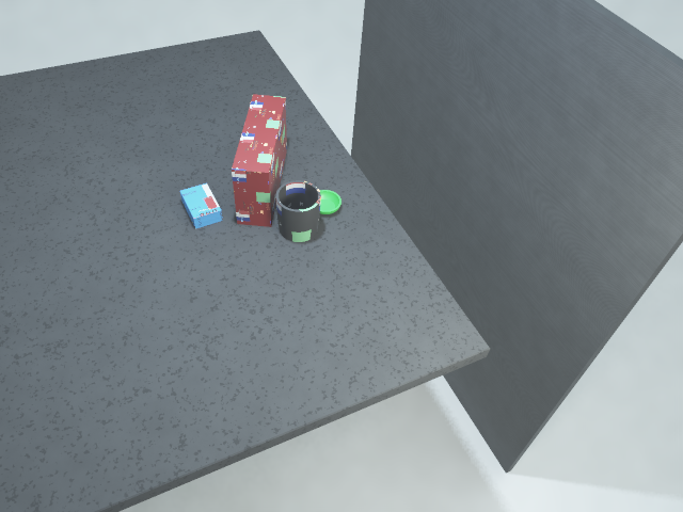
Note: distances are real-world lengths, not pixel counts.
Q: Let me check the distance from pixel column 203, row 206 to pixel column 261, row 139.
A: 16.8 cm.
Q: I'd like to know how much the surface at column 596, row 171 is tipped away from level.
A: 90°.
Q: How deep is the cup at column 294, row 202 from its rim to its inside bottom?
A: 7.9 cm.
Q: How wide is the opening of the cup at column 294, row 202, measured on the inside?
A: 7.2 cm.
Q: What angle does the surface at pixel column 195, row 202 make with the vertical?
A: 90°.
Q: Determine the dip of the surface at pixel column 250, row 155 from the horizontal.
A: 0°.
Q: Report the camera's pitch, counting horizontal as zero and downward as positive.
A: 49°.
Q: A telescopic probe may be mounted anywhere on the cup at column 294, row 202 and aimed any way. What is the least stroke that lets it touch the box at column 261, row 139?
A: 1.0 cm.
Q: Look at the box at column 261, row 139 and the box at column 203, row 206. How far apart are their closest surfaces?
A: 2.9 cm.
